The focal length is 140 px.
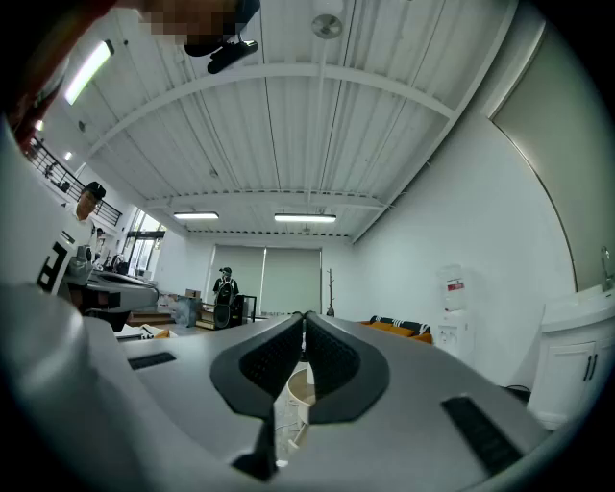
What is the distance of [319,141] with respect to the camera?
1.60m

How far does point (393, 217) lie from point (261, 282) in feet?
12.18

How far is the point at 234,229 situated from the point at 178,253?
2.31 metres

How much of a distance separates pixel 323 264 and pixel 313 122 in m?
3.40

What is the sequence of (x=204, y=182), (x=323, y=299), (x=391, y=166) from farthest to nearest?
(x=323, y=299)
(x=204, y=182)
(x=391, y=166)

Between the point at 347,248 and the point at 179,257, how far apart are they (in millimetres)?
5505

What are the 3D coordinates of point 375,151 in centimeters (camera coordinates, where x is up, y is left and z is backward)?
(123.7, -91.2, -165.7)

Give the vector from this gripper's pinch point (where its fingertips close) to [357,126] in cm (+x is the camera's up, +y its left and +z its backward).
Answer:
(141.0, -59.4, -125.9)

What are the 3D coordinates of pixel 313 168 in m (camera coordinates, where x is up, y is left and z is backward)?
(1.117, -0.097, -2.028)

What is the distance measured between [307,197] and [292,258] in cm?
226.9

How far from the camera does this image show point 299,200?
2.52 metres

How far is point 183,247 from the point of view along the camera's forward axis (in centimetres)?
409.9

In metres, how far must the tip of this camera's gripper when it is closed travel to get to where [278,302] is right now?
4.20

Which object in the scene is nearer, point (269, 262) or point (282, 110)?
point (282, 110)

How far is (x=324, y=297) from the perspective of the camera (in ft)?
12.60

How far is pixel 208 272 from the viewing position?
396.0 centimetres

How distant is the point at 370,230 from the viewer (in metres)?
3.34

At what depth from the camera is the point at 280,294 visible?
3972 millimetres

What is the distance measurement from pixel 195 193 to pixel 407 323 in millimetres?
4469

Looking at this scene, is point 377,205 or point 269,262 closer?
point 377,205

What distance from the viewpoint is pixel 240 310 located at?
313.0 cm

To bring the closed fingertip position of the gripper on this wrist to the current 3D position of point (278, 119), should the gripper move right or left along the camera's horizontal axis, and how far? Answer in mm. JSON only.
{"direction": "left", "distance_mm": 321}

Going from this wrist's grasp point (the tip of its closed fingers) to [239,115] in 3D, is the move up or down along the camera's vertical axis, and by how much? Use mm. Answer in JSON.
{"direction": "up", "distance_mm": 1502}

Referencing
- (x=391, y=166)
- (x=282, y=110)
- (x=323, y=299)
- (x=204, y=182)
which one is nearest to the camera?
(x=282, y=110)

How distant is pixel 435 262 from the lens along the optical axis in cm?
148.0

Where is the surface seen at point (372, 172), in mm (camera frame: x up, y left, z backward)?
(1101, -1009, -2014)
